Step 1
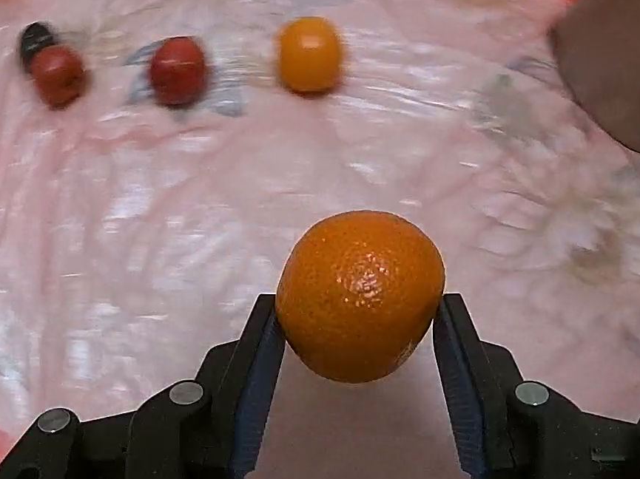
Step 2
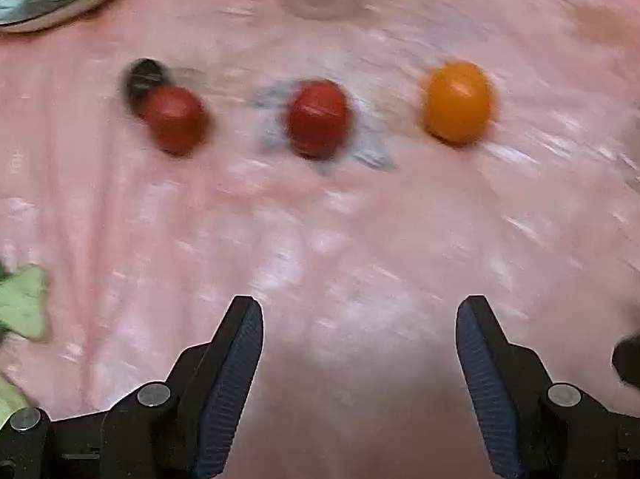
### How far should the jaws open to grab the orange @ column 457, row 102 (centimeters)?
Probably around 3.7 cm.

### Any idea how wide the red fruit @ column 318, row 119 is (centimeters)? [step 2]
Around 3.4 cm, I'd say.

